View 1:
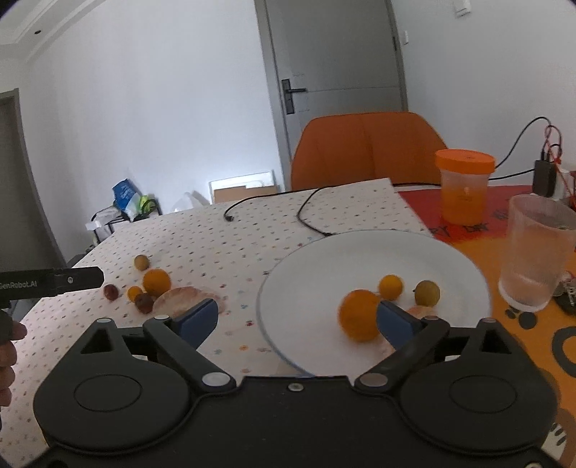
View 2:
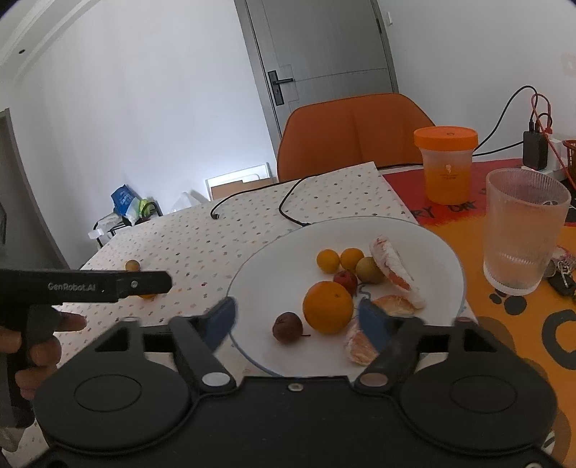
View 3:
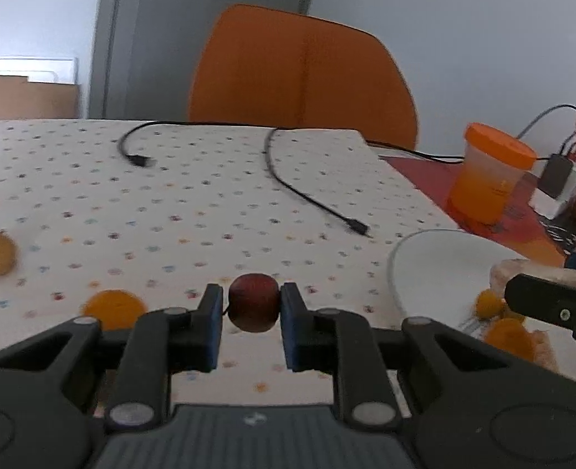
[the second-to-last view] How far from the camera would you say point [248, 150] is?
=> 1.68 m
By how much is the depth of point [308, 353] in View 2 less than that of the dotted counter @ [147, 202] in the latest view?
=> 0.14 m
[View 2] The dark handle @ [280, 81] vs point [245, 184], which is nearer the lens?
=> The dark handle @ [280, 81]
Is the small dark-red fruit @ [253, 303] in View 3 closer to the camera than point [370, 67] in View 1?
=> Yep
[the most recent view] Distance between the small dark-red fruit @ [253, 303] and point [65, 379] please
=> 0.08 m
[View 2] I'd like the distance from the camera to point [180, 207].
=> 1.65 m
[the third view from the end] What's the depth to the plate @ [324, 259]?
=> 0.29 m
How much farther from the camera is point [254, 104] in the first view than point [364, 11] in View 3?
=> 0.26 m
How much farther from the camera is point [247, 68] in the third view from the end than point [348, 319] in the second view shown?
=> 1.23 m
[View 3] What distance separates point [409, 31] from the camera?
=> 1.11 m
